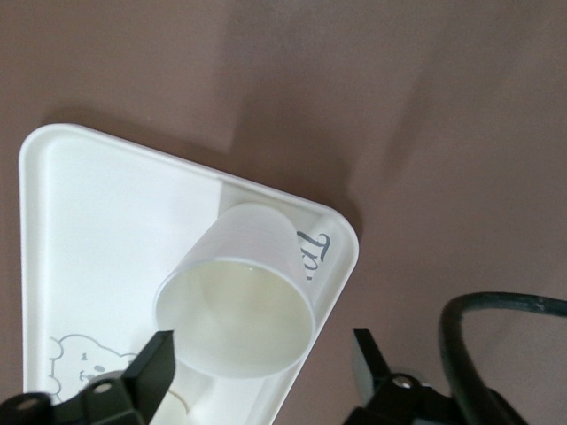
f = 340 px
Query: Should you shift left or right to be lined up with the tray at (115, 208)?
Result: left
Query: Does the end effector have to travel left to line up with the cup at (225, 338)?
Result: yes
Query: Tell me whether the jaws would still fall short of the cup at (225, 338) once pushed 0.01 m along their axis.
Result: yes
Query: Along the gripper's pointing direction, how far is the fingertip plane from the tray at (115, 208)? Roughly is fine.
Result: about 0.07 m
